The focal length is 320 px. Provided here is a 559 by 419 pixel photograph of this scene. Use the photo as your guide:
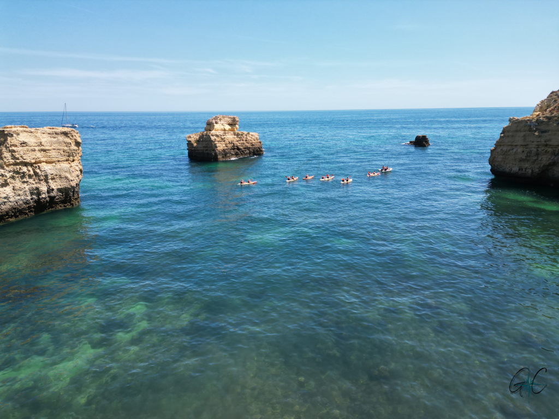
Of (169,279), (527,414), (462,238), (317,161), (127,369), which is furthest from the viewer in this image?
(317,161)

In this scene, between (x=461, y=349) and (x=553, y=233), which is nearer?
(x=461, y=349)

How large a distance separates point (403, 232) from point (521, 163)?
1112 inches

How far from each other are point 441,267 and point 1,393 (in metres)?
28.0

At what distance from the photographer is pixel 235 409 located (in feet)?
45.2

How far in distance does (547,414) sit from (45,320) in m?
26.7

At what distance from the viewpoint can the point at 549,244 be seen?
28.8 metres

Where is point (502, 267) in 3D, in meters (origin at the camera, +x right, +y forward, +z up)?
(17.59, 25.08, -4.59)

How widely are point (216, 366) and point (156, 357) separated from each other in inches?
133

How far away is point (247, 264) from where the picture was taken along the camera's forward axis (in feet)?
87.5

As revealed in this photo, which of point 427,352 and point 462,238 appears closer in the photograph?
point 427,352

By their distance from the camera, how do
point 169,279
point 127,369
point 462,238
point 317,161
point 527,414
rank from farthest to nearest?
point 317,161, point 462,238, point 169,279, point 127,369, point 527,414

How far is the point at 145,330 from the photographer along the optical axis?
61.6 ft

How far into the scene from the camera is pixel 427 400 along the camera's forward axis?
552 inches

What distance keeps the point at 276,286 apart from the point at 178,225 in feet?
55.6

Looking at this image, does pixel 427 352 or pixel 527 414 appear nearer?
pixel 527 414

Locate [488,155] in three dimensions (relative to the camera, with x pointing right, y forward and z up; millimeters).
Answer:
(50193, 76438, 13057)

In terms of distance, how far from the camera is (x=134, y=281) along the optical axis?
24.2 metres

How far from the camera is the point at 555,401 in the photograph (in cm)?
1391

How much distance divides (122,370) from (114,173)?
53.5 m

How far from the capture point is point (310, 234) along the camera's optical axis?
32.6 meters

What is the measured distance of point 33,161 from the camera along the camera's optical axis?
113 feet

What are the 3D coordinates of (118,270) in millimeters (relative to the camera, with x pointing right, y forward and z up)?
(-13011, 25734, -4970)
